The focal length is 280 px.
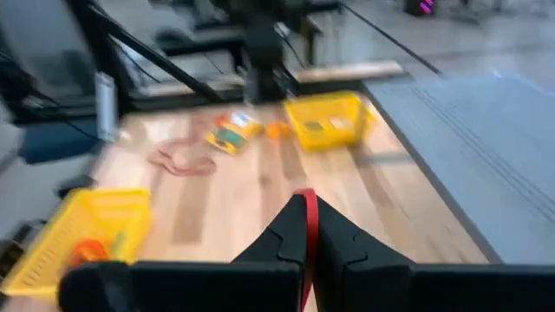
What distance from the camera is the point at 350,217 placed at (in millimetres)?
423

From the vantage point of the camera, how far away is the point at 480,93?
38.4 cm

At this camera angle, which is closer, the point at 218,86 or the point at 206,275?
the point at 206,275

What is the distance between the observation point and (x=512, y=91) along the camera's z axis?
38.3 cm

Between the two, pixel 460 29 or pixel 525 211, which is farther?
pixel 460 29

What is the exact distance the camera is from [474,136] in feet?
1.012

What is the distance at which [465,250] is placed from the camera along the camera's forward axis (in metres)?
0.371

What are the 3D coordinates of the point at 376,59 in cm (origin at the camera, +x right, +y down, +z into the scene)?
(116.1, -114.3, 328.2)

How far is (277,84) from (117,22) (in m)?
0.367

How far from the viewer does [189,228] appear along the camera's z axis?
0.422 m

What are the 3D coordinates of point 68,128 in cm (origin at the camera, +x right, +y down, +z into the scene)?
(-94.0, -12.7, 125.3)

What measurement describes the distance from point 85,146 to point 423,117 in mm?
1354

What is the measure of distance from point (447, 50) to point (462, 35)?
674 mm

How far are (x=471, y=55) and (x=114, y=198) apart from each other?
3.901 m

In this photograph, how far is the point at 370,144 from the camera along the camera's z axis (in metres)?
0.562

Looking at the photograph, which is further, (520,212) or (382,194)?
(382,194)

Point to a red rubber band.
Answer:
(309, 227)

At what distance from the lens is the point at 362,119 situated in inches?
21.67
